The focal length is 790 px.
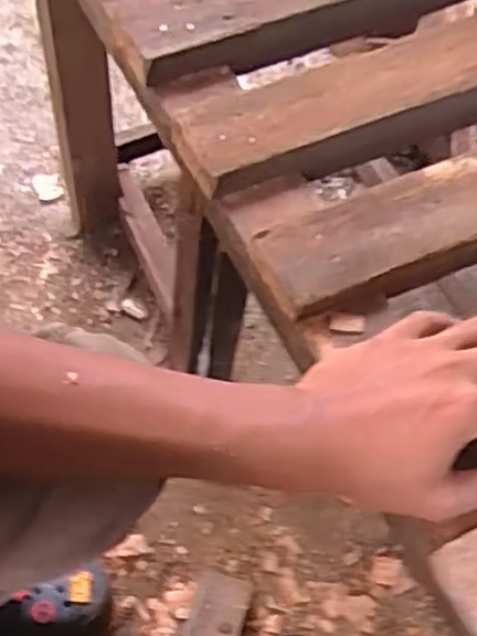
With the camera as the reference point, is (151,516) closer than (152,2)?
No

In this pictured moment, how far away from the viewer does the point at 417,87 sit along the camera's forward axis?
0.546 m

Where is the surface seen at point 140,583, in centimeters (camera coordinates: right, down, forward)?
(-10.2, 27.7, 78.4)

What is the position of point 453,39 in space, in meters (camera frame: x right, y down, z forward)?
(0.143, -0.183, 0.571)

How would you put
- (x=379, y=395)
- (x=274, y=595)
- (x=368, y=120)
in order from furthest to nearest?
(x=274, y=595) > (x=368, y=120) > (x=379, y=395)

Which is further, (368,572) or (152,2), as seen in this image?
(368,572)

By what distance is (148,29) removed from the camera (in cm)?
56.0

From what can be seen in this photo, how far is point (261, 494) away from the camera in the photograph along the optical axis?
838mm

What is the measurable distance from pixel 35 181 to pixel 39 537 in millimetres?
695

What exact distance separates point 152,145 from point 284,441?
69.4 cm

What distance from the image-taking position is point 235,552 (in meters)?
0.805

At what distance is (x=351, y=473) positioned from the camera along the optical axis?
385 millimetres

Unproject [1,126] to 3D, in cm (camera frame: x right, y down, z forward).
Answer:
(-31.8, -25.0, 108.6)

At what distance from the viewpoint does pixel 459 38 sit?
573 millimetres

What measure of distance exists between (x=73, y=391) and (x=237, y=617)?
0.459 m

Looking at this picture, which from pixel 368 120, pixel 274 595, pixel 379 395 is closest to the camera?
pixel 379 395

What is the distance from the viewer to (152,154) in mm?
1041

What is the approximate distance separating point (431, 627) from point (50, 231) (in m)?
0.650

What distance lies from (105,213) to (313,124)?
0.509 meters

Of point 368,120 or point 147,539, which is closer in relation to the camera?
point 368,120

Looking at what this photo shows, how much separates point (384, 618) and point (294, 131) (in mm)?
509

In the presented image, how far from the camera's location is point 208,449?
0.370 m

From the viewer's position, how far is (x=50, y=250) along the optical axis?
3.266ft
